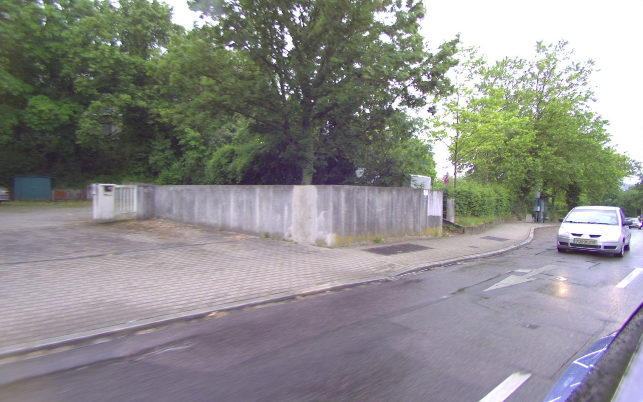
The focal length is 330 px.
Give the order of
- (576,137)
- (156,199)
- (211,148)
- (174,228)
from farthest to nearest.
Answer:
(576,137) → (211,148) → (156,199) → (174,228)

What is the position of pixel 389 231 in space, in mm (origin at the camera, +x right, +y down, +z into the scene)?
(2412, 1096, 11067)

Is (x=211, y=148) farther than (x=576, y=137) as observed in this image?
No

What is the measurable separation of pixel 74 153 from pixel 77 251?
1026 inches

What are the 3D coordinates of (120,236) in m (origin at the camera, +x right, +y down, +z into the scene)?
(-5.22, 1.00, 8.80)

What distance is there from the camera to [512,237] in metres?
13.6

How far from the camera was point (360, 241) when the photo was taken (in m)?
10.2

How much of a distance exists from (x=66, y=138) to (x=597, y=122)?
43.6m

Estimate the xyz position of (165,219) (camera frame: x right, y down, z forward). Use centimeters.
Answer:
(-542, 76, 1187)

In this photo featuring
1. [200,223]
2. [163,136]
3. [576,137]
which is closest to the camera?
[200,223]

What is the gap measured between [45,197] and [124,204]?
67.3ft

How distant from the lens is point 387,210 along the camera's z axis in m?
11.0

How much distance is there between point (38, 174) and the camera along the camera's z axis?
2630 centimetres

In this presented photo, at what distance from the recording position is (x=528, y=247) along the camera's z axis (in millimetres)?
11896

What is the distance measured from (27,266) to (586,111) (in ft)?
111

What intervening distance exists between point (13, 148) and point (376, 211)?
3687cm

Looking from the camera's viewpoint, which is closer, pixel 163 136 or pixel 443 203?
pixel 443 203

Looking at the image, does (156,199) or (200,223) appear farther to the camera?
(156,199)

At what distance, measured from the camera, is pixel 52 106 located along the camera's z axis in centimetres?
2300

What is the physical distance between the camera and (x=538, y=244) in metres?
12.7

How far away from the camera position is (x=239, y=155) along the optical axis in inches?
768

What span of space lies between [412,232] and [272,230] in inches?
200

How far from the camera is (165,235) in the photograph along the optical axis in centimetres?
944
